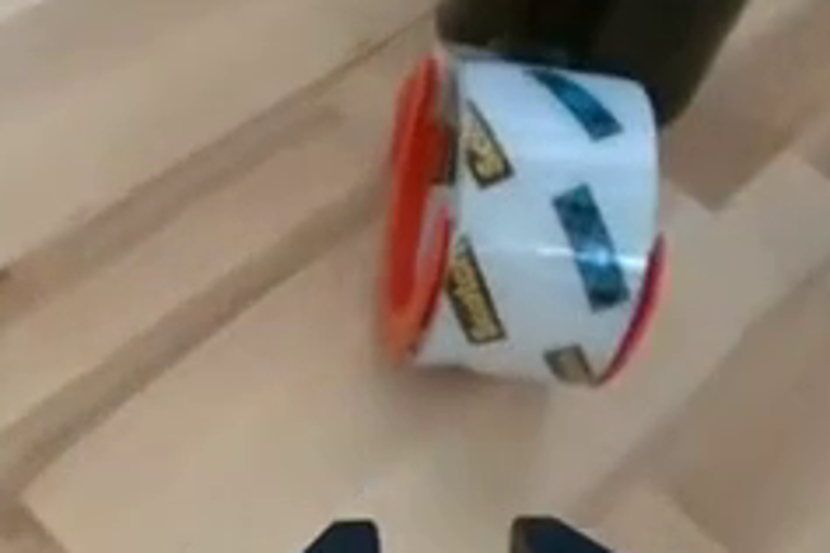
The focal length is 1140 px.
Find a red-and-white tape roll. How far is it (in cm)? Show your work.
Position in the image: (523, 215)
Endpoints: (511, 377), (537, 67)
Size in pixels = √((537 − 511)² + (377 − 67)²) = 311 px
Real size ≈ 8.0 cm
Distance = focal length × real size ÷ size in pixels = 1140 × 8.0 ÷ 311 = 29.3 cm
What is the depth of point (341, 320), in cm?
35.3
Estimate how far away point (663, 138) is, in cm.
42.2
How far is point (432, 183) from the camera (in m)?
0.303
